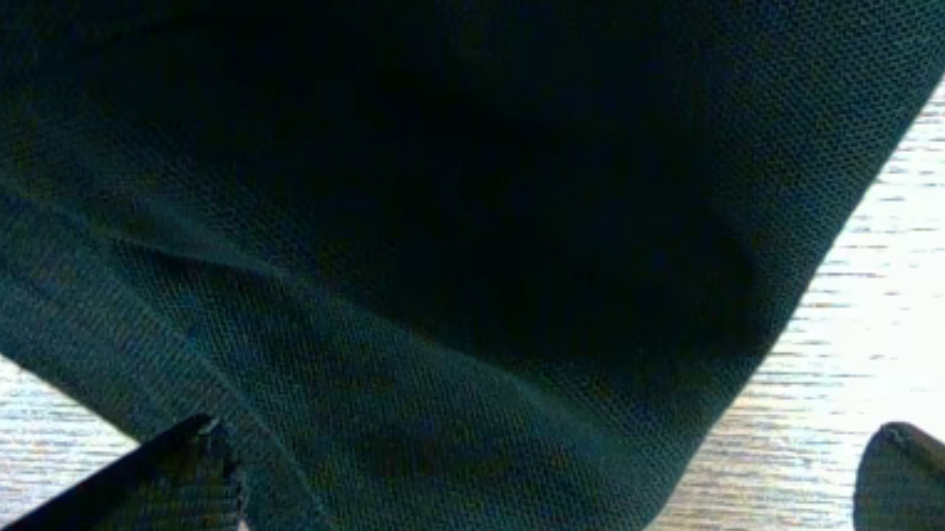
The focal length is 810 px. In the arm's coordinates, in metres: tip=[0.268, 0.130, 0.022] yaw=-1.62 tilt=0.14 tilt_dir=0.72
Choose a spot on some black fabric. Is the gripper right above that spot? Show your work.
Black fabric: pixel (373, 48)
Going straight down, the gripper lands at: (555, 390)
Offset right in the image ≈ -0.026 m
Offset up in the image ≈ 0.044 m
Image right, in the arm's axes = (cos(yaw), sin(yaw)) = (cos(-1.62), sin(-1.62)) = (-0.049, -0.999)
Image up, in the arm's axes = (-sin(yaw), cos(yaw)) = (0.999, -0.049)
Move = offset right · image right + offset up · image up = -0.026 · (-0.049, -0.999) + 0.044 · (0.999, -0.049) = (0.045, 0.024) m
New position = tip + move = (0.268, 0.130) + (0.045, 0.024) = (0.313, 0.154) m
Distance to move = √(0.045² + 0.024²) = 0.051 m
Lined up (within 0.02 m)? 0.051 ≥ 0.02, so no
